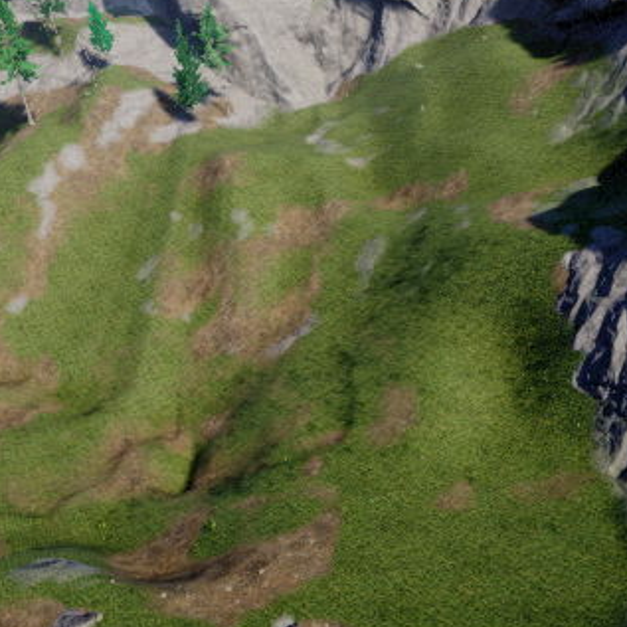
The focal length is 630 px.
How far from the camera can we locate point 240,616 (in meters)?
25.1

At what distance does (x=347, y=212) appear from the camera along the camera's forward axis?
172 feet

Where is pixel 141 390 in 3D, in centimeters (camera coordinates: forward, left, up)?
(4489, 1239, -533)

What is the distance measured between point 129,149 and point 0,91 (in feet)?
77.9

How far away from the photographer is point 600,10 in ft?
178

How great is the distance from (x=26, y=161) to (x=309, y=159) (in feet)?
93.5

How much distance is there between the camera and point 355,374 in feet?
128

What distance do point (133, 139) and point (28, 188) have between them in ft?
40.9

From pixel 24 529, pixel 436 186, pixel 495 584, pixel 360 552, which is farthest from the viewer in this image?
pixel 436 186

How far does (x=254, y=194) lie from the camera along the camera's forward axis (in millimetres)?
55223

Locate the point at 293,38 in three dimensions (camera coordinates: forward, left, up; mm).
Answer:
(73717, 2399, 33586)

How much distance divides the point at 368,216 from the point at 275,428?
20.9 meters

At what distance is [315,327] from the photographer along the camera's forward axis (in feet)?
149

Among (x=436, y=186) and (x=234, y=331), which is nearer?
(x=234, y=331)

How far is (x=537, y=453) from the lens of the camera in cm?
3227

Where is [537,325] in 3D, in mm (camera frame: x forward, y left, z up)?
(37317, -11869, -318)

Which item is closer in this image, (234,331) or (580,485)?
(580,485)

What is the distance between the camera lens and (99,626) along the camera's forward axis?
23813mm

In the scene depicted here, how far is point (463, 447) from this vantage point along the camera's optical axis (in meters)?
33.2

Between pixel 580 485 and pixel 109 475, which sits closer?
pixel 580 485

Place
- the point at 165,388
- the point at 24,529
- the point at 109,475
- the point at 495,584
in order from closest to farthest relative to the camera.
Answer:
the point at 495,584, the point at 24,529, the point at 109,475, the point at 165,388

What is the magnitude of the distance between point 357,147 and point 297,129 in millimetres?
9106

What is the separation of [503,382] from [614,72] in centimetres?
3026
